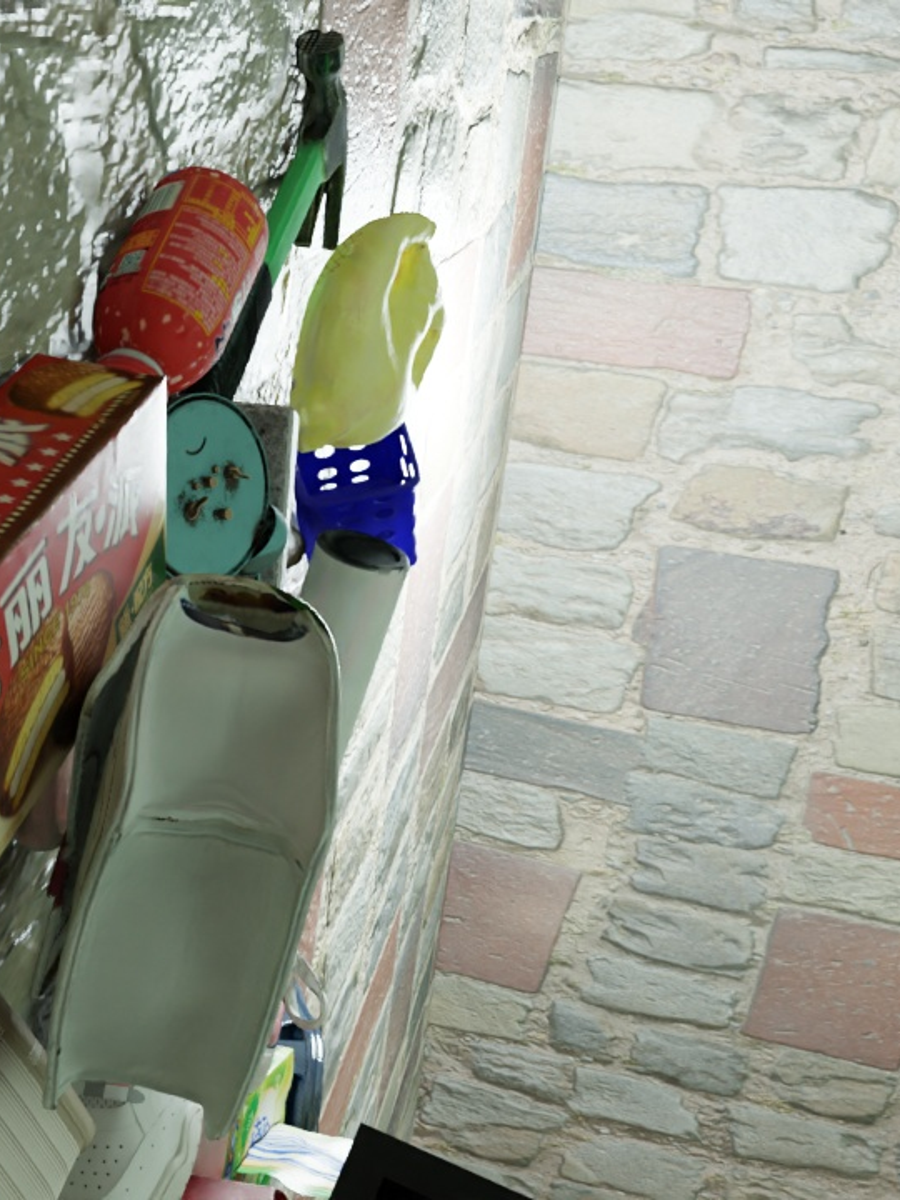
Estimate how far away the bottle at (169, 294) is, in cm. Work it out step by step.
Edges: (225, 173), (142, 365)
Physical size ≈ 9.3 cm
Size in the image = √((225 − 142)² + (365 − 173)²) = 209 px
Focal length ≈ 1530 px
Distance from the camera = focal length × physical size / size in the image = 1530 × 9.3 / 209 = 68.1 cm
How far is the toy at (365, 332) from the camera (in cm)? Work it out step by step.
Edges: (393, 214), (346, 448)
Physical size ≈ 15.0 cm
Size in the image = √((393 − 346)² + (448 − 214)²) = 239 px
Distance from the camera = focal length × physical size / size in the image = 1530 × 15.0 / 239 = 96.0 cm
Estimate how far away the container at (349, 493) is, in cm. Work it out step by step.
Edges: (402, 424), (402, 552)
Physical size ≈ 9.1 cm
Size in the image = 552 − 424 = 128 px
Distance from the camera = focal length × physical size / size in the image = 1530 × 9.1 / 128 = 108.8 cm
